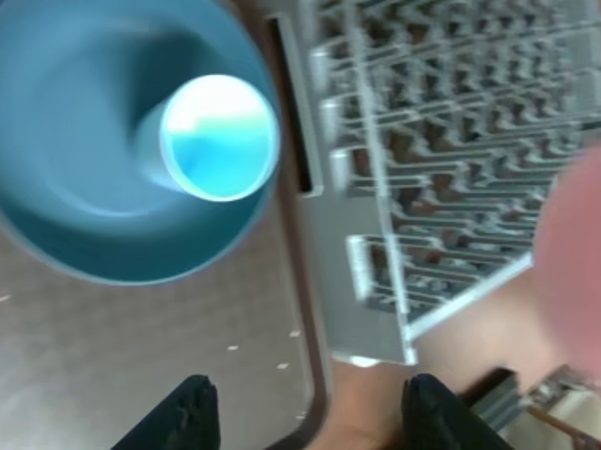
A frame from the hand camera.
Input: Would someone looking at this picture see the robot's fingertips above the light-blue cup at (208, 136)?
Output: no
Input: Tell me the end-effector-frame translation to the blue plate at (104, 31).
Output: 0.137 m left, 0.032 m up, 0.301 m forward
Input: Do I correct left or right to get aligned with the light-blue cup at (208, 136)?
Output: left
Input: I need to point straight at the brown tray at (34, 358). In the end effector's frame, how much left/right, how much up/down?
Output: 0.177 m left, 0.158 m down
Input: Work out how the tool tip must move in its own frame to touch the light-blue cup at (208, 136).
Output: 0.067 m left, 0.035 m down, 0.276 m forward
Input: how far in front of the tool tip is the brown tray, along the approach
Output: approximately 0.191 m
